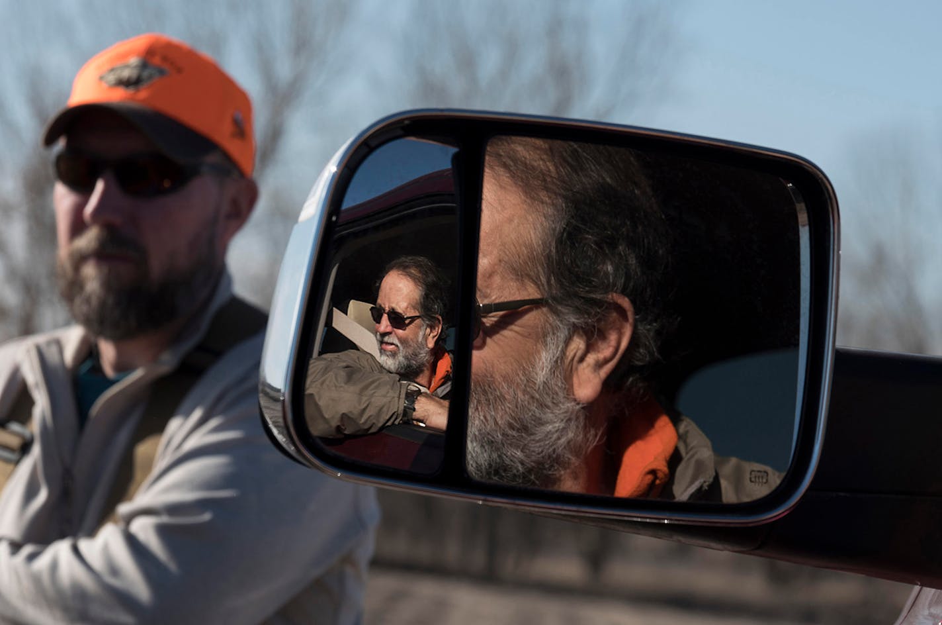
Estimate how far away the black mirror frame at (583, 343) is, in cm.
117.5
